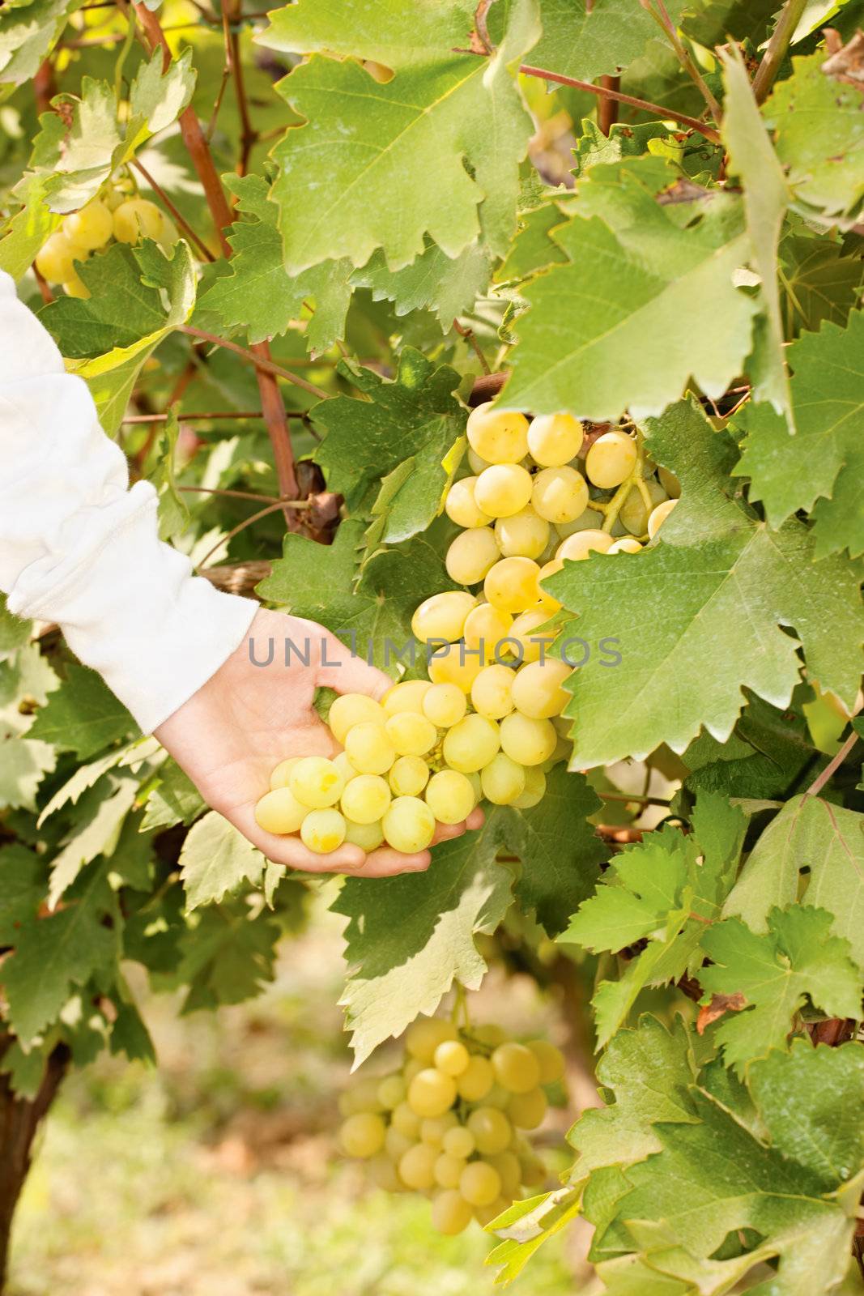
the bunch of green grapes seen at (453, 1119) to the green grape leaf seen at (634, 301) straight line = 62.9 cm
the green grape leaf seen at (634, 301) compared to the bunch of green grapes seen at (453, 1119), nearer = The green grape leaf
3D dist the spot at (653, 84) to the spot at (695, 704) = 38.8 cm
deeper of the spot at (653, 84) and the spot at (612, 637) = The spot at (653, 84)
